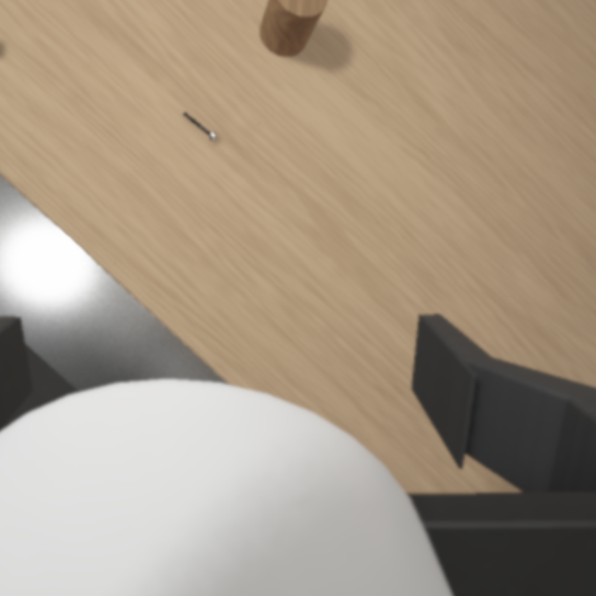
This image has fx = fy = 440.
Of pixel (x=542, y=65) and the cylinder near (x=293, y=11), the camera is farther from pixel (x=542, y=65).
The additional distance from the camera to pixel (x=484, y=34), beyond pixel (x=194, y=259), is 97 millimetres.
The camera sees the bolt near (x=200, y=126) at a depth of 332 millimetres.
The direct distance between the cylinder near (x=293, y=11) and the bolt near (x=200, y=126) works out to 110 millimetres.
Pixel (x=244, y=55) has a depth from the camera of 352 millimetres.
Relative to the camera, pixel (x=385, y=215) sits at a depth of 381 millimetres.
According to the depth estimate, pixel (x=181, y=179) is 330 millimetres from the camera.
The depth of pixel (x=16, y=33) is 298 millimetres.
